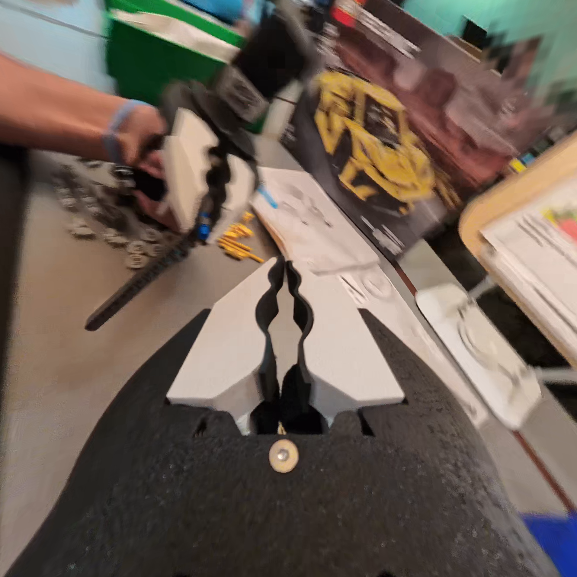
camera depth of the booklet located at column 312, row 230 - 0.40 m
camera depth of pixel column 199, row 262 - 0.29 m
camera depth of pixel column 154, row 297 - 0.25 m
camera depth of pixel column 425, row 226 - 0.40 m
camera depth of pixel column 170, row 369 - 0.07 m
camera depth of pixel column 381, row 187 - 0.43 m
